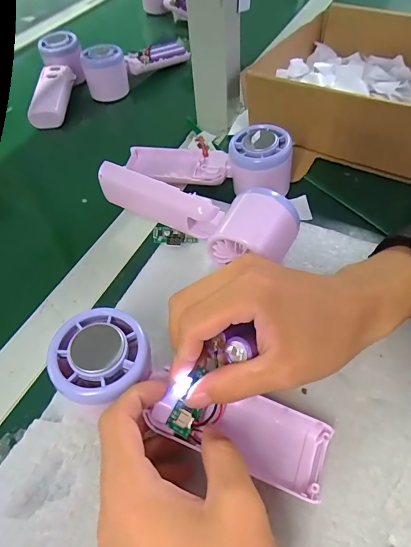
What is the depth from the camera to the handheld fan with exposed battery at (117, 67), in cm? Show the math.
Opposite edges: (86, 83), (189, 51)
Real span across the view ≈ 14.8 cm
Span in the image = √((189 − 86)² + (83 − 51)²) = 108 px
Focal length ≈ 390 px
Depth = focal length × real span ÷ span in the image = 390 × 14.8 ÷ 108 = 53.4 cm
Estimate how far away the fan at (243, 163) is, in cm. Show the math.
Opposite edges: (129, 156), (291, 160)
Real span across the view ≈ 15.8 cm
Span in the image = √((291 − 129)² + (160 − 156)²) = 162 px
Depth = focal length × real span ÷ span in the image = 390 × 15.8 ÷ 162 = 38.0 cm
